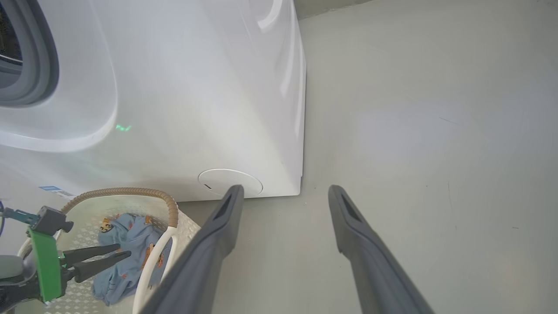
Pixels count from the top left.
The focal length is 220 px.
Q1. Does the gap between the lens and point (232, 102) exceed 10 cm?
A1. Yes.

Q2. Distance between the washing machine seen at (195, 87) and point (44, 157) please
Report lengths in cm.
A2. ~33.1 cm.

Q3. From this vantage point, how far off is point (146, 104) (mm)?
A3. ~217 mm.

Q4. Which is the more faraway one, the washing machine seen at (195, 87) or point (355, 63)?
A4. Point (355, 63).

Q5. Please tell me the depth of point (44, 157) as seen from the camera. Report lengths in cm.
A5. ~32.4 cm.

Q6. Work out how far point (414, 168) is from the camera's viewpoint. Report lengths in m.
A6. ~0.400 m.

